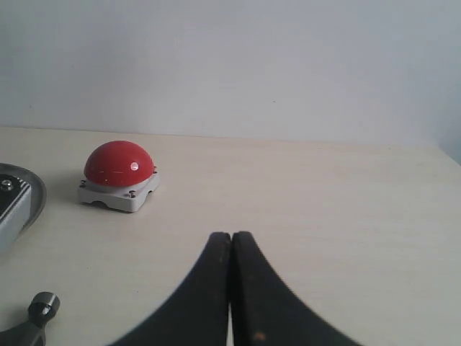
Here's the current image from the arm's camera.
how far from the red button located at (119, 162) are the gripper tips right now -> approx 367 mm
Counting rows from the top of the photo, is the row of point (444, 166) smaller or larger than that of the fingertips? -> smaller
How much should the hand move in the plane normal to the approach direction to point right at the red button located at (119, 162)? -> 139 mm left and 90 mm down
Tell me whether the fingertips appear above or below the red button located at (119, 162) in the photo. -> below
